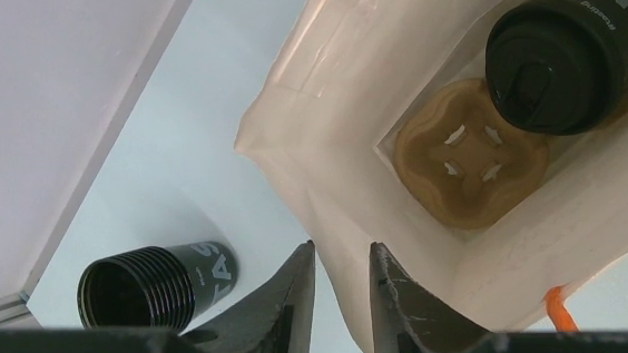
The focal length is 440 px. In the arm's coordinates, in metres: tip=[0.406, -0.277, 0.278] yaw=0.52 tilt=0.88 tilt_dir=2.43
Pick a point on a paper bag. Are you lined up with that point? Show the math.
Paper bag: pixel (375, 45)
Where the gripper would land if it went straight down: (446, 194)
Gap right in the image ≈ -0.016 m
Gap up in the image ≈ 0.090 m
Image right, in the arm's axes = (cos(yaw), sin(yaw)) = (cos(0.52), sin(0.52)) = (0.868, 0.497)
Image up, in the arm's axes = (-sin(yaw), cos(yaw)) = (-0.497, 0.868)
Move = gap right * image right + gap up * image up = -0.016 * (0.868, 0.497) + 0.090 * (-0.497, 0.868) = (-0.059, 0.070) m
New position = tip + move = (0.406, -0.277) + (-0.059, 0.070) = (0.347, -0.207) m
Distance to move = sqrt((-0.059)^2 + 0.070^2) = 0.092 m
Lined up (within 0.02 m)? 0.092 >= 0.02, so no
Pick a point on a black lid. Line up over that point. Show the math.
Black lid: pixel (546, 67)
Where the gripper would land if it went straight down: (446, 194)
Gap right in the image ≈ 0.070 m
Gap up in the image ≈ 0.082 m
Image right, in the arm's axes = (cos(yaw), sin(yaw)) = (cos(0.52), sin(0.52)) = (0.868, 0.497)
Image up, in the arm's axes = (-sin(yaw), cos(yaw)) = (-0.497, 0.868)
Move = gap right * image right + gap up * image up = 0.070 * (0.868, 0.497) + 0.082 * (-0.497, 0.868) = (0.020, 0.106) m
New position = tip + move = (0.406, -0.277) + (0.020, 0.106) = (0.426, -0.171) m
Distance to move = sqrt(0.020^2 + 0.106^2) = 0.108 m
Lined up before moving (within 0.02 m)? 0.108 >= 0.02, so no
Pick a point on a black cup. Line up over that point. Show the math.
Black cup: pixel (149, 286)
Where the gripper would land if it went straight down: (446, 194)
Gap right in the image ≈ -0.225 m
Gap up in the image ≈ -0.073 m
Image right, in the arm's axes = (cos(yaw), sin(yaw)) = (cos(0.52), sin(0.52)) = (0.868, 0.497)
Image up, in the arm's axes = (-sin(yaw), cos(yaw)) = (-0.497, 0.868)
Move = gap right * image right + gap up * image up = -0.225 * (0.868, 0.497) + (-0.073) * (-0.497, 0.868) = (-0.159, -0.175) m
New position = tip + move = (0.406, -0.277) + (-0.159, -0.175) = (0.247, -0.452) m
Distance to move = sqrt((-0.159)^2 + (-0.175)^2) = 0.236 m
Lined up before moving (within 0.02 m)? 0.236 >= 0.02, so no
